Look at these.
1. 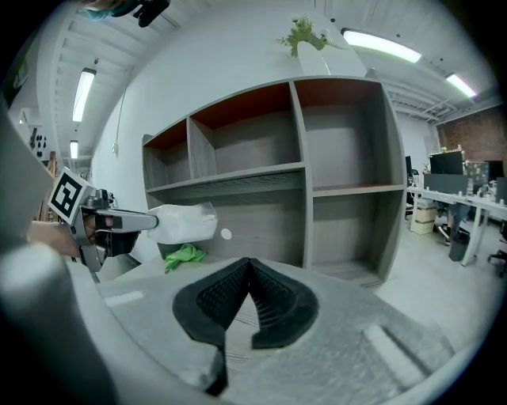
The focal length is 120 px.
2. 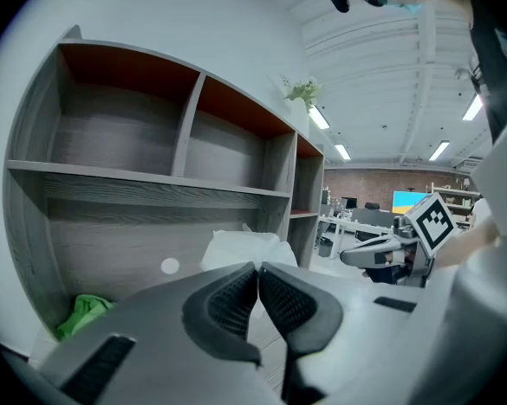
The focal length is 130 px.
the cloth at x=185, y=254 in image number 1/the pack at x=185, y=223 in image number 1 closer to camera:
pack
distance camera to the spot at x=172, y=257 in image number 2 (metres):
0.298
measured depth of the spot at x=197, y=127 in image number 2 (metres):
0.304
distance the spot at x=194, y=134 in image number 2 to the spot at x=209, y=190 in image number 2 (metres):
0.152
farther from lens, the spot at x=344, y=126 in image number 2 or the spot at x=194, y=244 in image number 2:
spot at x=344, y=126 in image number 2
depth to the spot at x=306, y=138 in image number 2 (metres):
0.415
